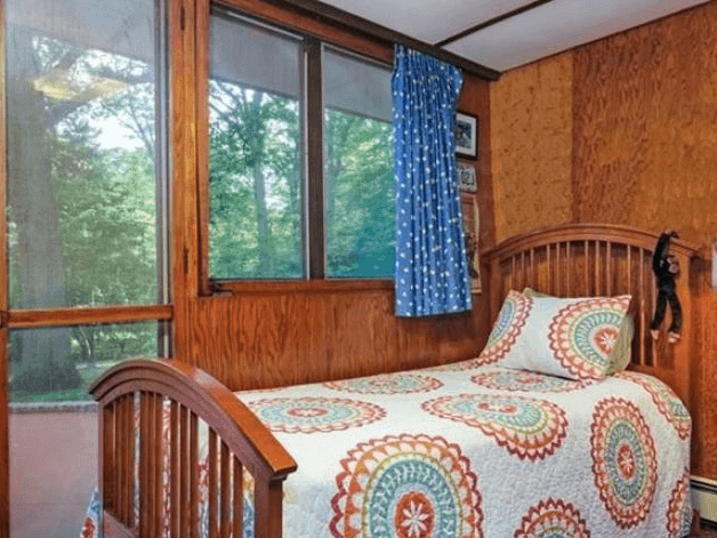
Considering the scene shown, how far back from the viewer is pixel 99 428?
1.99 meters

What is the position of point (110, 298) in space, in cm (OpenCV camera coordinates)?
(-86, 11, 212)

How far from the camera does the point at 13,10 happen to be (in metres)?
1.97

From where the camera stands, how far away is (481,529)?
5.10 feet

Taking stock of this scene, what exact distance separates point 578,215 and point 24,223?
2489mm

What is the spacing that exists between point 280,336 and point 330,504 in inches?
48.6

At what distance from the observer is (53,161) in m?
2.03

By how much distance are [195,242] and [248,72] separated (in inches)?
30.5

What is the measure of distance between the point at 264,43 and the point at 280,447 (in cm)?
189

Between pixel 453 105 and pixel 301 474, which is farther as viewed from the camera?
pixel 453 105

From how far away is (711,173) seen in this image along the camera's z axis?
2480 millimetres

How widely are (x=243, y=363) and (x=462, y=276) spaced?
1239mm

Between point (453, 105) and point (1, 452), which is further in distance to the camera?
point (453, 105)

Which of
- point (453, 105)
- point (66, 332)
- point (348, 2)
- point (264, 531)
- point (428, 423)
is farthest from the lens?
point (453, 105)

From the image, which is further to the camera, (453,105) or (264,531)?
(453,105)

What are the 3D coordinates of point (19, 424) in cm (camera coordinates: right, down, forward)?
(-108, 50, 196)

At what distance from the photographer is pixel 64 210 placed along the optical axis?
204 cm

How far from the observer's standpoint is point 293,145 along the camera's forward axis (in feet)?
8.59

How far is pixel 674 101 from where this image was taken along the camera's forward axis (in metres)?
2.61

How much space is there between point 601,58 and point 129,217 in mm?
2383

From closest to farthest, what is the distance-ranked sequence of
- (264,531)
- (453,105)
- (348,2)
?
(264,531)
(348,2)
(453,105)

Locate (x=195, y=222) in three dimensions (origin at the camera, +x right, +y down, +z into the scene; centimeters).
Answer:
(-61, -18, 227)

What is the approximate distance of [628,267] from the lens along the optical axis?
8.87ft
